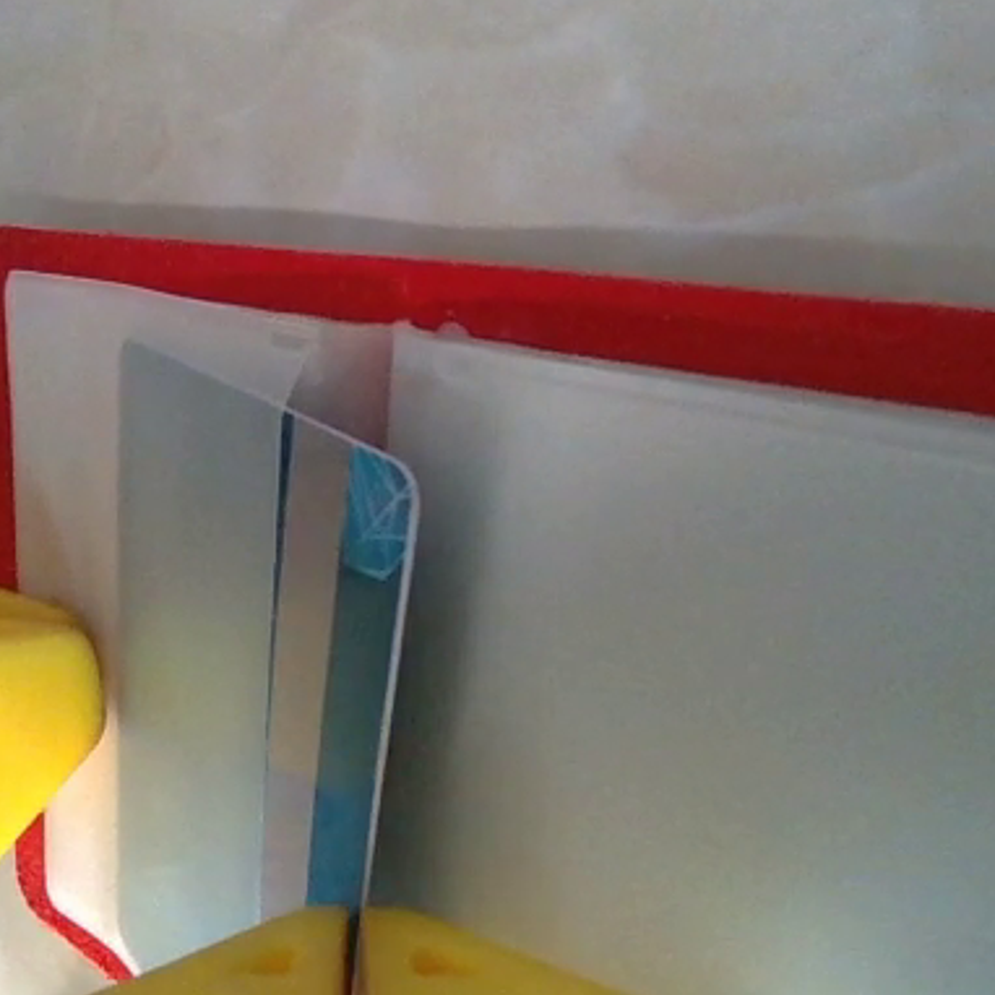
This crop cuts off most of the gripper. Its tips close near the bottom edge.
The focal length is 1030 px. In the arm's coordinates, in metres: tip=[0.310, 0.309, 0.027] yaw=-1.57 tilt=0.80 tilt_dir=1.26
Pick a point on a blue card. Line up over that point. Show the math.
Blue card: pixel (272, 668)
Where the gripper would land: (439, 909)
Offset right in the picture ≈ -0.018 m
Offset up in the picture ≈ 0.022 m
Picture right, in the arm's axes = (cos(yaw), sin(yaw)) = (cos(-1.57), sin(-1.57)) = (0.001, -1.000)
Picture up, in the arm's axes = (-sin(yaw), cos(yaw)) = (1.000, 0.001)
Move = offset right * picture right + offset up * picture up = -0.018 * (0.001, -1.000) + 0.022 * (1.000, 0.001) = (0.022, 0.018) m
Goal = tip + move = (0.310, 0.309) + (0.022, 0.018) = (0.332, 0.327) m
Length of the move = sqrt(0.022^2 + 0.018^2) = 0.028 m
Lined up already (within 0.02 m)? 0.028 >= 0.02, so no
